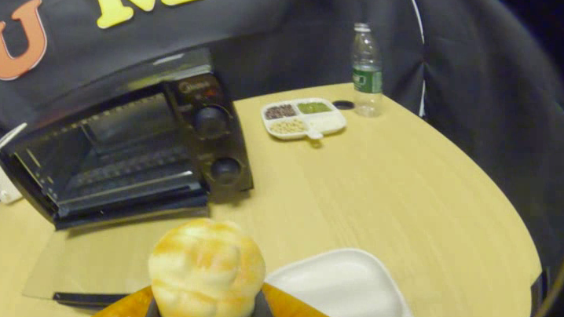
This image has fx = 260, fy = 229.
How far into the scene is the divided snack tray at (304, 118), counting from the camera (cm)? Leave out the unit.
49.9
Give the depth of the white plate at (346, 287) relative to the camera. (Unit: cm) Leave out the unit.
22.6
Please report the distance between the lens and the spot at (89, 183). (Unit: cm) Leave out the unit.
31.4
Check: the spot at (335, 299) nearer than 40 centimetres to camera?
yes
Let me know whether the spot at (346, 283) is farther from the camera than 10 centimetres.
yes
